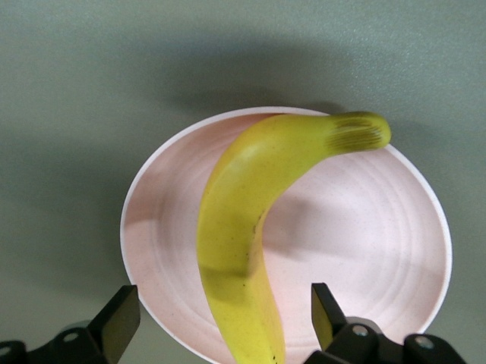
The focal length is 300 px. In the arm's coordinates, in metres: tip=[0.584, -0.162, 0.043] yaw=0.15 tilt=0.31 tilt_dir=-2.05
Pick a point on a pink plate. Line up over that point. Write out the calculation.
Pink plate: at (380, 235)
Where the gripper would land: (225, 289)
Error right in the picture ≈ 0.087 m
Error up in the picture ≈ 0.021 m
Picture right, in the arm's axes = (cos(yaw), sin(yaw)) = (cos(0.15), sin(0.15)) = (0.989, 0.149)
Picture up, in the arm's axes = (-sin(yaw), cos(yaw)) = (-0.149, 0.989)
Move = error right * picture right + error up * picture up = 0.087 * (0.989, 0.149) + 0.021 * (-0.149, 0.989) = (0.083, 0.034) m
Target = tip + move = (0.584, -0.162) + (0.083, 0.034) = (0.667, -0.128) m
Distance to move = sqrt(0.083^2 + 0.034^2) = 0.090 m
Lined up before the move (within 0.02 m)? 0.090 >= 0.02, so no
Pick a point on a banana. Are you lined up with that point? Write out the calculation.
Banana: at (250, 250)
Where the gripper would land: (225, 289)
Error right in the picture ≈ 0.013 m
Error up in the picture ≈ 0.022 m
Picture right, in the arm's axes = (cos(yaw), sin(yaw)) = (cos(0.15), sin(0.15)) = (0.989, 0.149)
Picture up, in the arm's axes = (-sin(yaw), cos(yaw)) = (-0.149, 0.989)
Move = error right * picture right + error up * picture up = 0.013 * (0.989, 0.149) + 0.022 * (-0.149, 0.989) = (0.010, 0.024) m
Target = tip + move = (0.584, -0.162) + (0.010, 0.024) = (0.594, -0.138) m
Distance to move = sqrt(0.010^2 + 0.024^2) = 0.026 m
Lined up (within 0.02 m)? 0.026 >= 0.02, so no
